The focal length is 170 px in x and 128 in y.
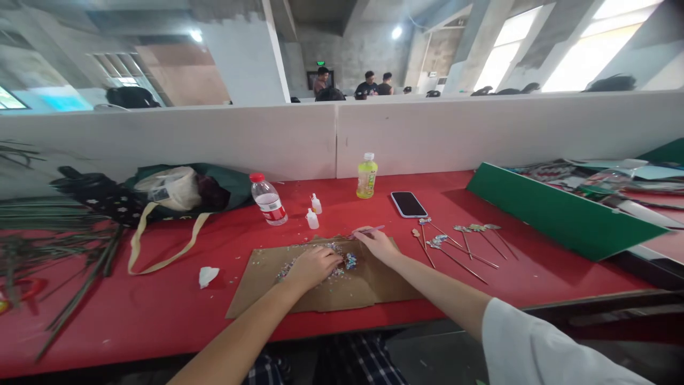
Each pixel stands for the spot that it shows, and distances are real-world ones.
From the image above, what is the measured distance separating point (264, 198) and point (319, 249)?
231mm

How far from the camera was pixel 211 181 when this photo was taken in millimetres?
562

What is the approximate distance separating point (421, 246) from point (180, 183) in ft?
2.483

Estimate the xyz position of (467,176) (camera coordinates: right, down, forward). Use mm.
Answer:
(628, -117, 816)

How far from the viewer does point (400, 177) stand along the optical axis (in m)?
0.771

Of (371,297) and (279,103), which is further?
(279,103)

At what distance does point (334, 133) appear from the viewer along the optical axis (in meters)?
0.575

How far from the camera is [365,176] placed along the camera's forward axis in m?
0.581

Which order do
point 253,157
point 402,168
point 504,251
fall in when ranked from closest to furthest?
1. point 504,251
2. point 253,157
3. point 402,168

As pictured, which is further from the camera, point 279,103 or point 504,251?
point 279,103

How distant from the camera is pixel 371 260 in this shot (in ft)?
1.339

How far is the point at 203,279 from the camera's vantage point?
0.371 meters

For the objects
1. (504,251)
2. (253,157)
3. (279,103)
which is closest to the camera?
(504,251)

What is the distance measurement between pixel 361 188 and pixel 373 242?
298 millimetres

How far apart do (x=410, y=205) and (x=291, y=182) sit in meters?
0.533

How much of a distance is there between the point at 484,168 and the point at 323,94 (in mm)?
916

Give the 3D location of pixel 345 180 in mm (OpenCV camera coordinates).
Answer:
(42, -86, 806)

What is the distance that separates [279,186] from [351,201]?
354 mm

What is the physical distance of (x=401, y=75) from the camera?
5292 millimetres

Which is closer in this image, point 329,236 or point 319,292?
point 319,292

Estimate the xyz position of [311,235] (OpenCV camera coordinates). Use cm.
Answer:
(-7.3, 15.8, 50.0)

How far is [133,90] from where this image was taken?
0.871 meters

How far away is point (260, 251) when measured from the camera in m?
0.447
